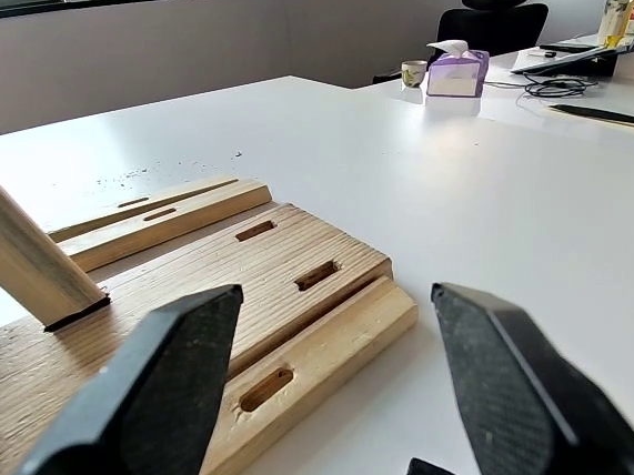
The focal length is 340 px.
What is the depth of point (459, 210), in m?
0.32
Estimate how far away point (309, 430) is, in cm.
16.3
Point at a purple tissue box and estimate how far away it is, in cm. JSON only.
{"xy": [455, 76], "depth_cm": 65.4}
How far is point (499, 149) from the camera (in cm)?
43.7
